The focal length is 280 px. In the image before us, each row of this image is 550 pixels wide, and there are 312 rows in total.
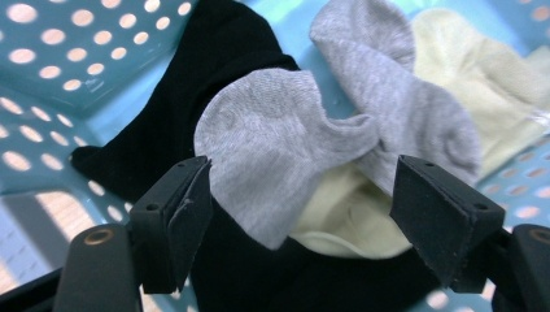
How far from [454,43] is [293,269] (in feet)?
0.588

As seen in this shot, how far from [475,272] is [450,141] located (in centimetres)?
8.2

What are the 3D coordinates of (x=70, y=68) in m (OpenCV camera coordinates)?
(-0.103, -0.044, 0.141)

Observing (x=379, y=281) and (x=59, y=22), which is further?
(x=379, y=281)

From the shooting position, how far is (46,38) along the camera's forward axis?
0.121 m

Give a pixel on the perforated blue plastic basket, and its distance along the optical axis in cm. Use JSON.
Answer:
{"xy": [59, 59], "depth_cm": 13.3}

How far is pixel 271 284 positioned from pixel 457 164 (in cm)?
11.3

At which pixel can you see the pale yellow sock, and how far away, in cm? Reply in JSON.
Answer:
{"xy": [350, 217], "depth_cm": 16.2}

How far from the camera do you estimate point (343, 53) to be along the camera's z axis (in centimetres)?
14.4

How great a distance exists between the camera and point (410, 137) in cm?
14.5

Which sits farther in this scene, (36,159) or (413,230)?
(36,159)

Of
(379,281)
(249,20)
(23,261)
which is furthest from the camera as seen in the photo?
(249,20)

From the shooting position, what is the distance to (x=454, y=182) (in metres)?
0.077

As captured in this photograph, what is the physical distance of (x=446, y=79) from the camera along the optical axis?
0.591 feet

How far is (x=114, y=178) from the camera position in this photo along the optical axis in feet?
0.435

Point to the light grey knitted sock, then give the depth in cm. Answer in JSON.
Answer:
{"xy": [286, 150], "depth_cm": 13.6}

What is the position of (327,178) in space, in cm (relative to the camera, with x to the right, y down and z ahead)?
(3.2, 1.4, 16.9)

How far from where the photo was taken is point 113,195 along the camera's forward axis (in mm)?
139

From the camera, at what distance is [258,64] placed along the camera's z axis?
0.521 ft

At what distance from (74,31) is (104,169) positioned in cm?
6.4
